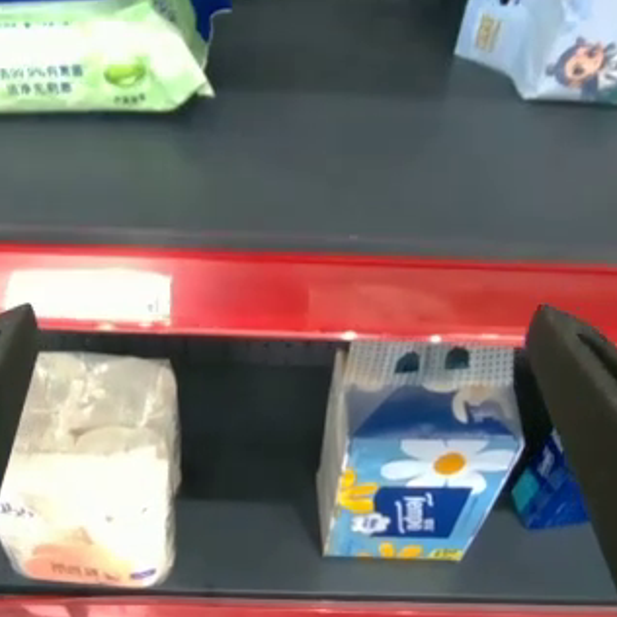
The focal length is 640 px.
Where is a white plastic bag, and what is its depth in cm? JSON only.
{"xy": [86, 467], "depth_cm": 51.6}
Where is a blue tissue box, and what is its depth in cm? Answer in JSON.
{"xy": [428, 477], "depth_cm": 51.7}
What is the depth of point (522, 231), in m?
0.297
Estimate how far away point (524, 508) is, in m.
0.650
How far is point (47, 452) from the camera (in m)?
0.524
